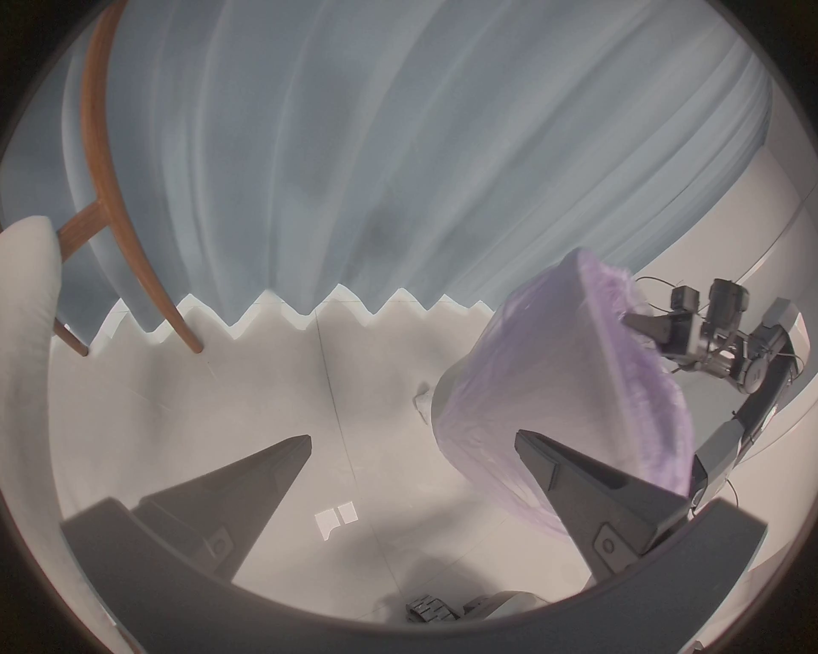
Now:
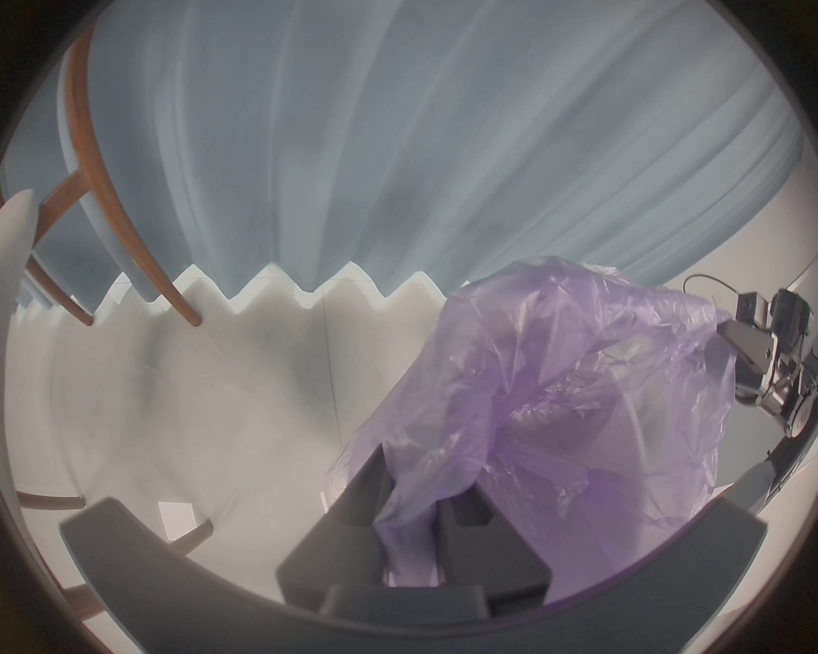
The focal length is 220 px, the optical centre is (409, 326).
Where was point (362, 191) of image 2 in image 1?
[352, 222]
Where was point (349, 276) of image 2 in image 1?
[338, 297]
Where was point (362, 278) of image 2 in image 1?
[350, 299]
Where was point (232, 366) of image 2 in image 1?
[236, 389]
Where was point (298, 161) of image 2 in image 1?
[300, 198]
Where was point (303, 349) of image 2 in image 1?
[303, 367]
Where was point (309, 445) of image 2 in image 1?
[318, 457]
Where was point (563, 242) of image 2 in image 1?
[528, 253]
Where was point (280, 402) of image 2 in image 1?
[286, 418]
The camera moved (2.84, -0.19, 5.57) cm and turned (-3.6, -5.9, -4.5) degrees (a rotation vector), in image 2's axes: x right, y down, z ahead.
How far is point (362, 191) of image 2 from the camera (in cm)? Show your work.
In image 1: (352, 222)
Lens distortion: too large to triangulate
Estimated depth ≈ 33.9 cm
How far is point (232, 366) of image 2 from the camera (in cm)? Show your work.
In image 1: (236, 389)
Lens distortion: too large to triangulate
Estimated depth ≈ 37.7 cm
